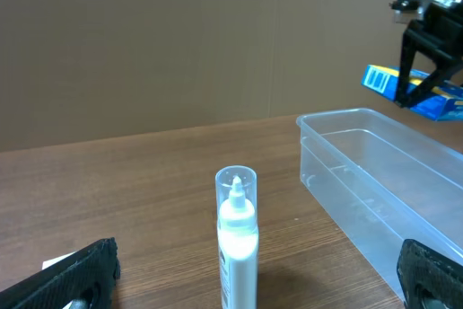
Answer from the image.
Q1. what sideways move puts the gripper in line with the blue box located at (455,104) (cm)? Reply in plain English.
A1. The side offset from the fingertips to the blue box works out to 20.5 cm to the right.

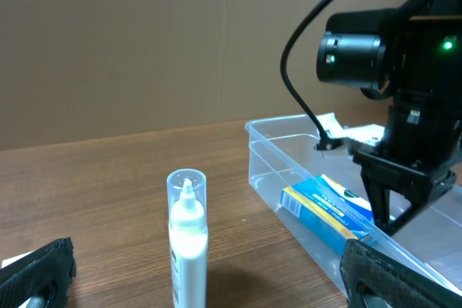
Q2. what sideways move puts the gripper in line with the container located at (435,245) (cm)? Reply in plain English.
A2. The side offset from the fingertips to the container located at (435,245) works out to 25.3 cm to the right.

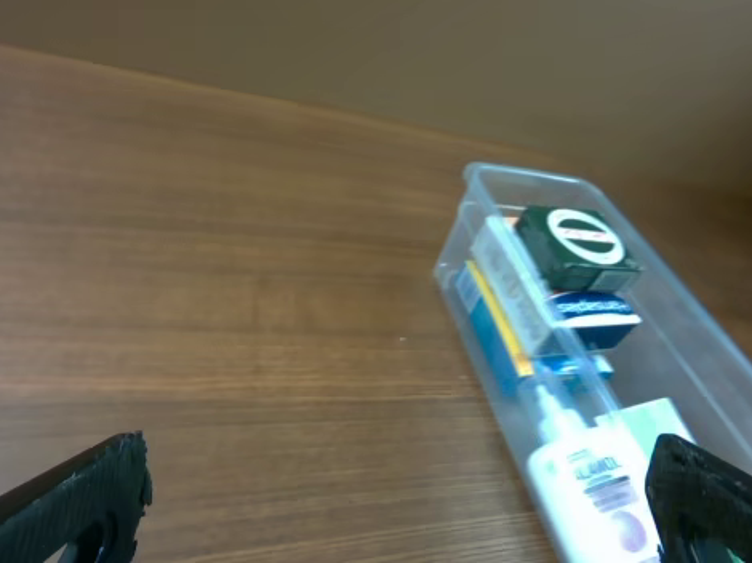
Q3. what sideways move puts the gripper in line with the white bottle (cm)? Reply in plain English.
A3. The side offset from the fingertips to the white bottle works out to 10.6 cm to the right.

